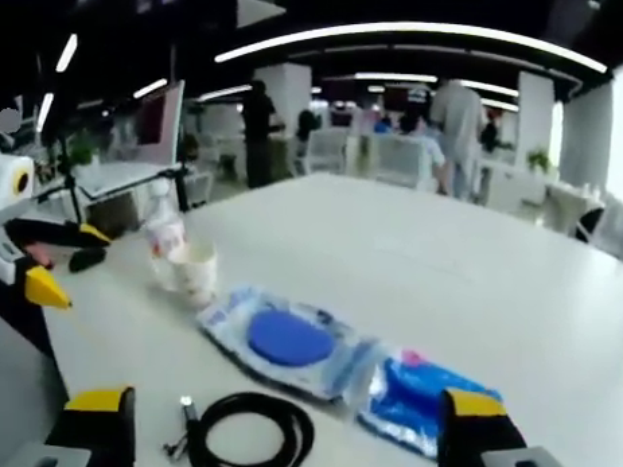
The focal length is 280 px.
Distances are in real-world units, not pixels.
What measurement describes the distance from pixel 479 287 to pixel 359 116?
11.465ft

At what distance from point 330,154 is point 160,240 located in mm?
2952

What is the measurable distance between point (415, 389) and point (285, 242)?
41.2 centimetres

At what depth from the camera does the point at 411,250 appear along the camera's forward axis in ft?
1.842

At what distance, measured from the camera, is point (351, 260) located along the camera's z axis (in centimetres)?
51.7

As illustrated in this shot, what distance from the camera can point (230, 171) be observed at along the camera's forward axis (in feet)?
14.191

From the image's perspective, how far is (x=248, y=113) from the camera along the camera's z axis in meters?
3.329

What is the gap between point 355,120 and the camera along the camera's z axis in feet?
11.477

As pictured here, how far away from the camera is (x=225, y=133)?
14.830 feet

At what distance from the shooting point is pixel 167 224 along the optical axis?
0.375 meters

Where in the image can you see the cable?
(241, 440)

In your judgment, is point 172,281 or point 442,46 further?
point 442,46

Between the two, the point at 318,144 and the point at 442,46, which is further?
the point at 442,46

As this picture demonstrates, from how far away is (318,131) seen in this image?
9.600 feet

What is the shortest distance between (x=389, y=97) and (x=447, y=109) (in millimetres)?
1104

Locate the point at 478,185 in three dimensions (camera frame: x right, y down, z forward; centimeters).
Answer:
(175.2, -55.0, 260.0)

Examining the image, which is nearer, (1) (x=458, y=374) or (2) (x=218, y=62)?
(1) (x=458, y=374)

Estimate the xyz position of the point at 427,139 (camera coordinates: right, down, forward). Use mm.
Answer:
(944, -780, 2099)
